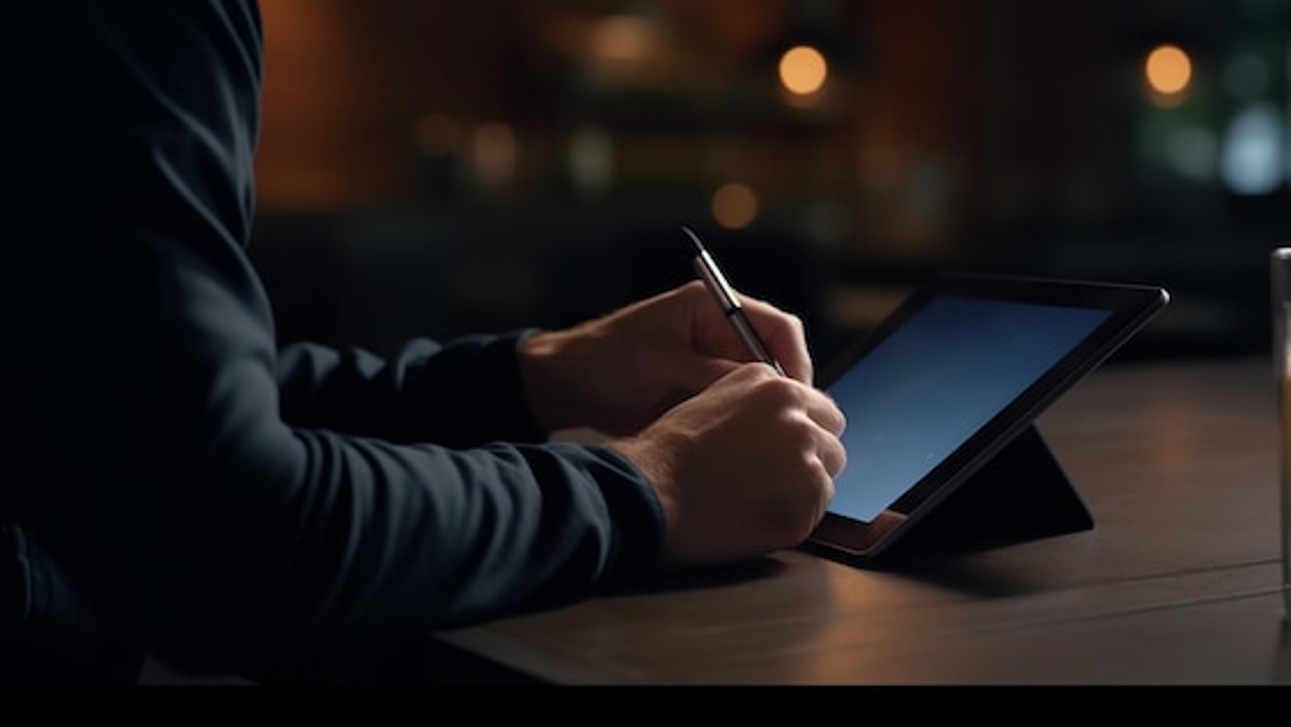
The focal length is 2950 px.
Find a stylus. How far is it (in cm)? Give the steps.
Location: (730, 301)
Opposite edges: (684, 228), (783, 374)
Size in pixels = √((783 - 684)² + (374 - 228)²) = 176 px
Physical size ≈ 9.1 cm
Depth = focal length × physical size / size in pixels = 2950 × 9.1 / 176 = 152.5 cm
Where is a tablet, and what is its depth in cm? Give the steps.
Location: (959, 393)
Opposite edges: (808, 540), (1110, 283)
Size in pixels = √((1110 - 808)² + (540 - 283)²) = 397 px
Physical size ≈ 19.9 cm
Depth = focal length × physical size / size in pixels = 2950 × 19.9 / 397 = 147.9 cm
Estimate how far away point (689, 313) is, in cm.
160.1
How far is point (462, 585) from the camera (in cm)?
128.2
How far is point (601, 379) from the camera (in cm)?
162.9
